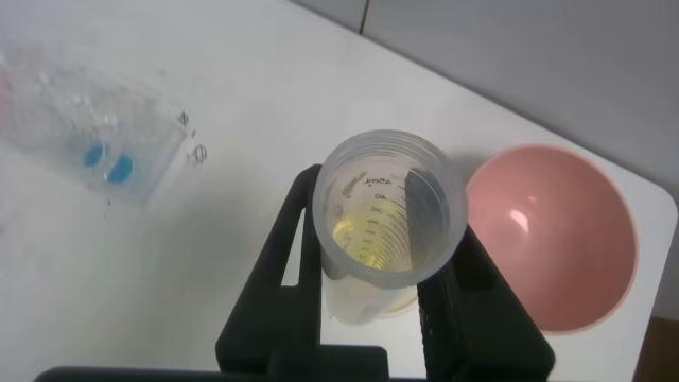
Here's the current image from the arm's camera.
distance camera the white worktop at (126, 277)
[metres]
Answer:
0.304 m
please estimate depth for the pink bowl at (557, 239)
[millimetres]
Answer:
319 mm
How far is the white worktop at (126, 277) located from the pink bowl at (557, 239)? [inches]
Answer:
15.5 in
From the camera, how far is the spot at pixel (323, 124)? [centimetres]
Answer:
34.3 cm
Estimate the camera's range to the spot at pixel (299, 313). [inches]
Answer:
2.9 in
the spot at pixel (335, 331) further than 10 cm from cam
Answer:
yes
